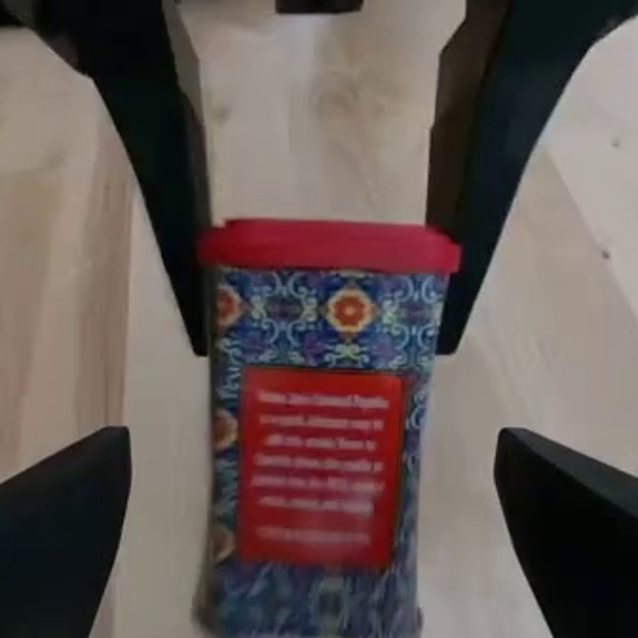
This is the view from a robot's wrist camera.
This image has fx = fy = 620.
longest side of the lid	2 inches
